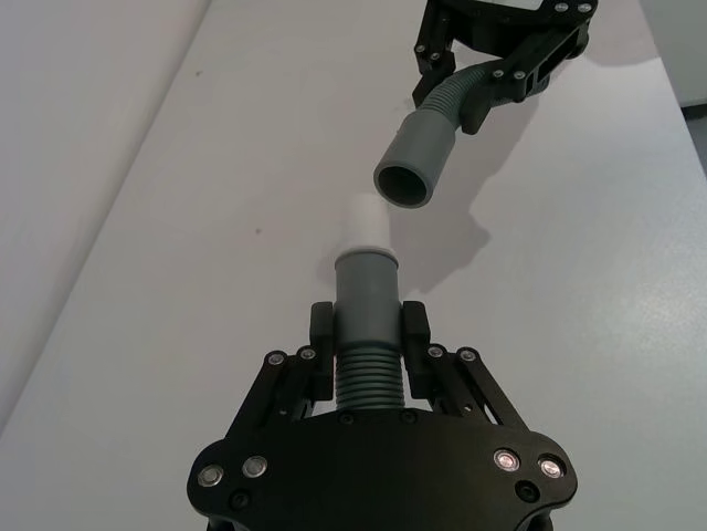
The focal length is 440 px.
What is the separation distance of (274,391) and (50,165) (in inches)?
14.92

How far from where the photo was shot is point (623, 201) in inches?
12.96

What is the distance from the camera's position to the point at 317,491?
0.089 meters

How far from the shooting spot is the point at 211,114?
487mm

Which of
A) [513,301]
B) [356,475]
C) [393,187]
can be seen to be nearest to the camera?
[356,475]

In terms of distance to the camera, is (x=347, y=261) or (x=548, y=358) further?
(x=548, y=358)

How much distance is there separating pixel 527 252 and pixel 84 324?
13.26 inches

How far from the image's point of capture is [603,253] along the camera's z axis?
1.005 ft

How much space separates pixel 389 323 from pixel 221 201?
0.957ft

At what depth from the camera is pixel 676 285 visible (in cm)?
28.4

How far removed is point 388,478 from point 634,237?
30.2cm

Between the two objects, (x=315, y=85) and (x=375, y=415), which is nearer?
(x=375, y=415)

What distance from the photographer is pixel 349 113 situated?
17.76 inches

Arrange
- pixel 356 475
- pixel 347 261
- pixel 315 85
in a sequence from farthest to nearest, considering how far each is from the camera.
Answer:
1. pixel 315 85
2. pixel 347 261
3. pixel 356 475

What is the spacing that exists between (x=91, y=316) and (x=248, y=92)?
1.016 feet

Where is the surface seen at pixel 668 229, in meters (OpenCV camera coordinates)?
(0.228, -0.027, 0.309)

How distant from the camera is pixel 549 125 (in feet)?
1.276

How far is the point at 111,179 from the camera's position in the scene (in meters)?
0.448

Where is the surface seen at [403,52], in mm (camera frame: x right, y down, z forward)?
(60, -250, 505)

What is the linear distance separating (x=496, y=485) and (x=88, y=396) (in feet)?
0.958

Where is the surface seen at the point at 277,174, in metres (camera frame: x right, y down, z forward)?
(-0.070, -0.088, 0.411)

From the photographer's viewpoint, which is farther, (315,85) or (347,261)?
(315,85)

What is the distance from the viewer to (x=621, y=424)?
0.235 meters
